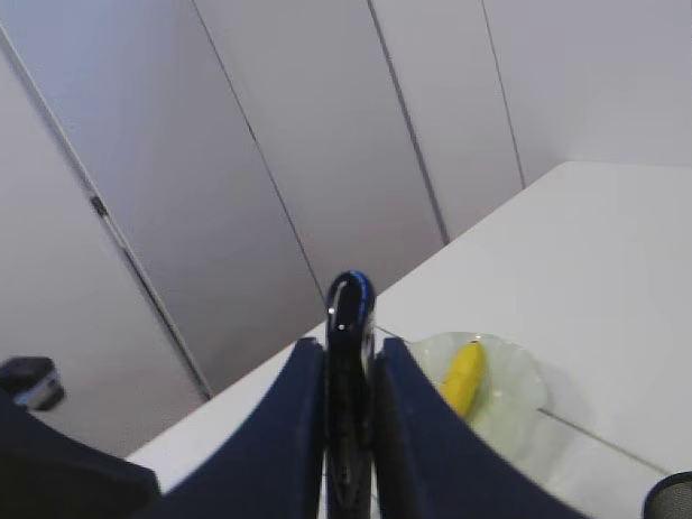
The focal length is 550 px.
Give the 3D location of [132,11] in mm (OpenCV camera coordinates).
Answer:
(-483, -563, 1243)

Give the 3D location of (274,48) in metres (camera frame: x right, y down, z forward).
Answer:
(-0.185, -0.545, 1.408)

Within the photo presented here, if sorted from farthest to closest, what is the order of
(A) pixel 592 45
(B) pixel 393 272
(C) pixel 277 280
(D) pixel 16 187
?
(B) pixel 393 272 → (C) pixel 277 280 → (D) pixel 16 187 → (A) pixel 592 45

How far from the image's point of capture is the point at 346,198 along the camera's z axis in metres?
1.617

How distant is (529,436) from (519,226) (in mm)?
516

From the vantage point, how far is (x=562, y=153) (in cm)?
124.0

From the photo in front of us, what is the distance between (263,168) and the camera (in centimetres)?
147.6

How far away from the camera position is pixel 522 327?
0.792 metres

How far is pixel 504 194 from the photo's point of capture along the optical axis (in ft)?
4.893

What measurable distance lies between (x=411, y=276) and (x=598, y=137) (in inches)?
19.79

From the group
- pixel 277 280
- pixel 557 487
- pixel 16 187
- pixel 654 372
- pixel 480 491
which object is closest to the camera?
pixel 480 491

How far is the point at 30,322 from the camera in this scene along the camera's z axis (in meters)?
1.246

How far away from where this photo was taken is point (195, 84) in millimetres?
1345

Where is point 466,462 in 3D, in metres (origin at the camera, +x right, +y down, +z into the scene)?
(0.016, 0.026, 0.073)

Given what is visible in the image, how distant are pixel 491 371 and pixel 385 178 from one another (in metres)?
1.046

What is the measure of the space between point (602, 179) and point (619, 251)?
281 millimetres

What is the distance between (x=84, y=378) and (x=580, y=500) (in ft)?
3.787

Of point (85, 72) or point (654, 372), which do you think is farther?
point (85, 72)

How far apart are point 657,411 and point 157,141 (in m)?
1.167

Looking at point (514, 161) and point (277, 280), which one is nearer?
point (514, 161)

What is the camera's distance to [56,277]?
1255mm

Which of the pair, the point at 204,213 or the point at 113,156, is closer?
the point at 113,156

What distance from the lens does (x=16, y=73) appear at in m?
1.153
